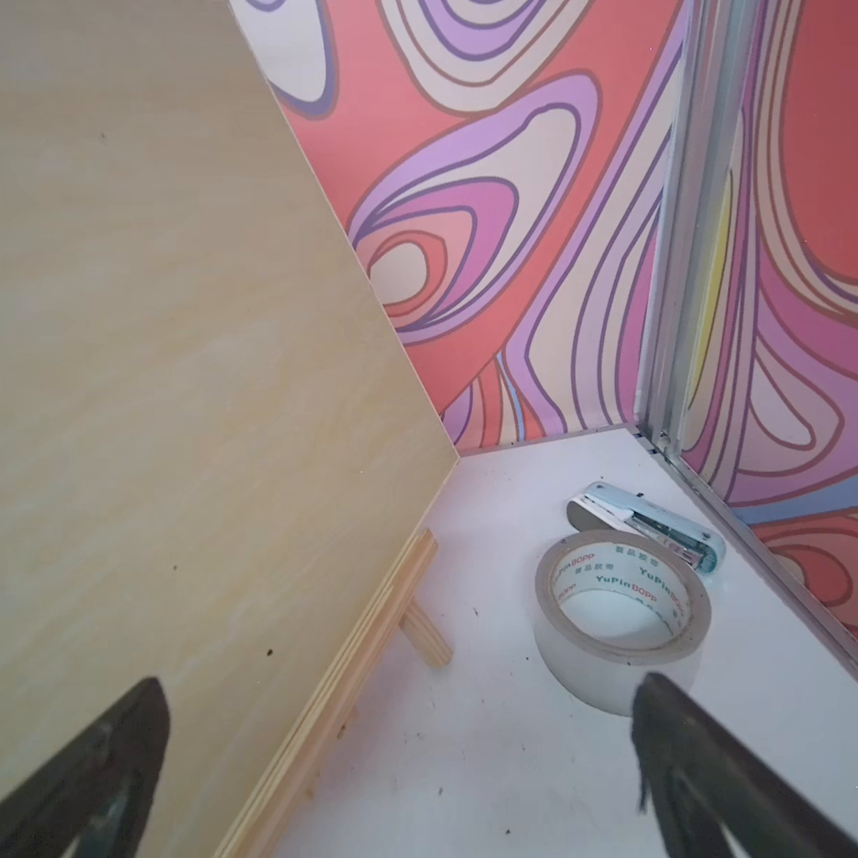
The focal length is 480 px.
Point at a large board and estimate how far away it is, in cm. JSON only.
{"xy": [96, 451], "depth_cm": 17.1}
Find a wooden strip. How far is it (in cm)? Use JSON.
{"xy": [259, 826], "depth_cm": 18.4}
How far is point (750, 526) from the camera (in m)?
0.429
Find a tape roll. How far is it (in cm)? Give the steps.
Position in the image: (597, 656)
Edge pixels: (592, 705), (640, 536)
Size in the image = sqrt((640 - 592)^2 + (705 - 536)^2) = 176 px
Actual size: about 10.8 cm
Depth = focal length * actual size / size in the image = 480 * 10.8 / 176 = 29.5 cm
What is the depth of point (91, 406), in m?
0.173
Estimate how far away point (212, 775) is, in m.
0.181
